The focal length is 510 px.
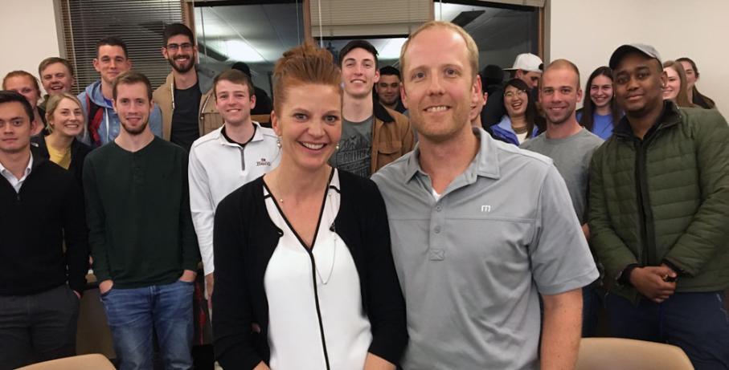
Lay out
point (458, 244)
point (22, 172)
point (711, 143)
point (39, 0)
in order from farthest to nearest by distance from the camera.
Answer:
point (39, 0) → point (22, 172) → point (711, 143) → point (458, 244)

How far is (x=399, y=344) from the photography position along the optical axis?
4.57ft

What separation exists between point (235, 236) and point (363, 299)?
40cm

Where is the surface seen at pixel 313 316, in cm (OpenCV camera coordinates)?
(-14, 36, 136)

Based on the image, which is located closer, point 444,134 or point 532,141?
point 444,134

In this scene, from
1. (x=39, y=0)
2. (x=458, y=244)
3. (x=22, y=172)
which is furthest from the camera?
(x=39, y=0)

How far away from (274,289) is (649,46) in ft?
6.15

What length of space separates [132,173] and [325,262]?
1.64 m

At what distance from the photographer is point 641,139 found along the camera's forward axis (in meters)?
2.11

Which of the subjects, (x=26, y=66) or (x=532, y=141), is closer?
(x=532, y=141)

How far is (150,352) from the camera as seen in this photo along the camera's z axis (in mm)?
2662

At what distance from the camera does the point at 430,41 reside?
4.52ft

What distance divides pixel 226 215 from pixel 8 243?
1.63m

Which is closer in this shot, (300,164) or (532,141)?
(300,164)

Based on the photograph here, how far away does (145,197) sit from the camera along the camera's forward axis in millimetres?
2584

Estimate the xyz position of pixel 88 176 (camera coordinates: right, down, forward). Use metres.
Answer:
(-1.42, -0.04, 2.59)

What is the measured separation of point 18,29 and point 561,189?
206 inches

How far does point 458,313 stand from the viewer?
1.32m

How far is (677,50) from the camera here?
16.8ft

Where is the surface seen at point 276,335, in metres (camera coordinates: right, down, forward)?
(-0.24, 0.42, 1.39)

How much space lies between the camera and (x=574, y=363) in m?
1.38

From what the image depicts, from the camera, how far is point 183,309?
2668 mm

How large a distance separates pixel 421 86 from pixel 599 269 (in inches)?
61.8
